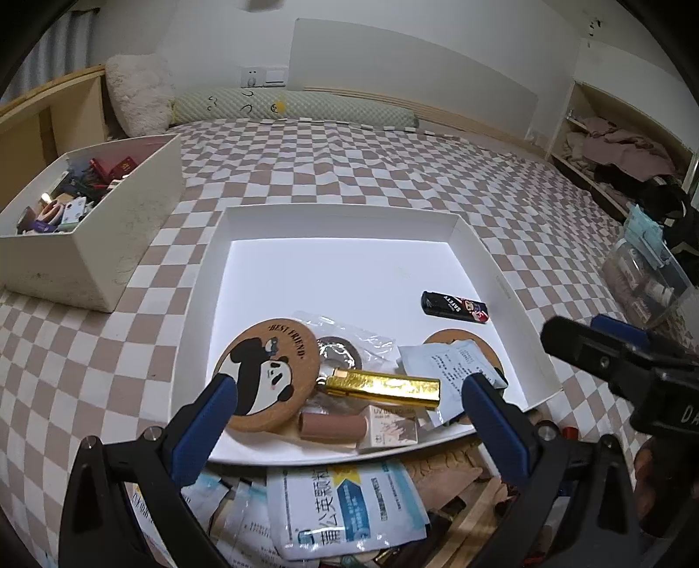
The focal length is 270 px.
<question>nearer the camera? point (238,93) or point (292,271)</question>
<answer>point (292,271)</answer>
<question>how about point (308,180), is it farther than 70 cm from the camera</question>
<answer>no</answer>
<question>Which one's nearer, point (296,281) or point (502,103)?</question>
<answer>point (296,281)</answer>
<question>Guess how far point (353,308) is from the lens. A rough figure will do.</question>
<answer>approximately 27 cm</answer>
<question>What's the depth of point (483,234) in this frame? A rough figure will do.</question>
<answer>approximately 41 cm</answer>
